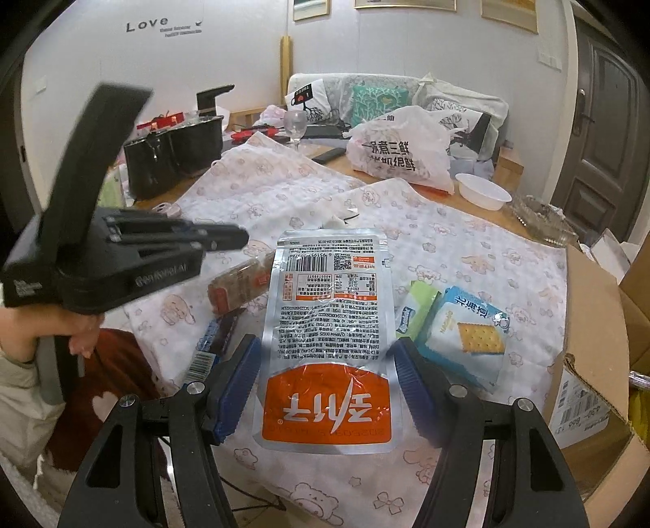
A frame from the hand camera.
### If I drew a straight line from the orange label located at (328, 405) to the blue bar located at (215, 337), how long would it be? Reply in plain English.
Measured point to point, the orange label located at (328, 405) and the blue bar located at (215, 337) are 13.3cm apart.

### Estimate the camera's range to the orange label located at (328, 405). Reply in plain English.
The orange label located at (328, 405) sits 10.5cm from the camera.

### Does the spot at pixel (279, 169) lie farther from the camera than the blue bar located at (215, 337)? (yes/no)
yes

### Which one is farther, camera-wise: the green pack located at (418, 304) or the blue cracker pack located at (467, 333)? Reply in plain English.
Ranking the green pack located at (418, 304) and the blue cracker pack located at (467, 333) by depth, the farther comes out as the green pack.

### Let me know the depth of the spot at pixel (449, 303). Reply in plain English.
From the viewpoint of this photo, the spot at pixel (449, 303) is 19.2cm away.

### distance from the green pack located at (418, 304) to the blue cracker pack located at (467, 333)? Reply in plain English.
The distance from the green pack located at (418, 304) to the blue cracker pack located at (467, 333) is 6.7cm.

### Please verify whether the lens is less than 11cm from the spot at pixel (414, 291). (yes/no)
no

